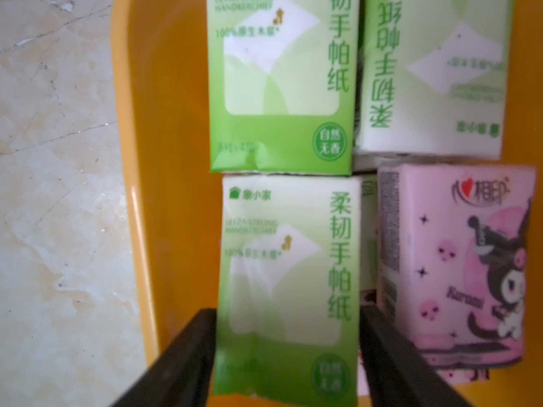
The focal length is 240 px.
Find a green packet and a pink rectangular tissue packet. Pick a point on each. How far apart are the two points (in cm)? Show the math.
Green packet: pixel (291, 233), depth ≈ 8.4 cm
Pink rectangular tissue packet: pixel (454, 212), depth ≈ 8.6 cm
Difference in the image plane ≈ 5.9 cm
Depth difference = 8.6 − 8.4 = 0.2 cm
Straight-line distance = √(difference in the image plane² + depth difference²) = √(5.9² + 0.2²) = 5.9 cm
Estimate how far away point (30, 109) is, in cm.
14.3
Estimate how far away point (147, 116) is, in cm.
8.4
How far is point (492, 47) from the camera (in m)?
0.08
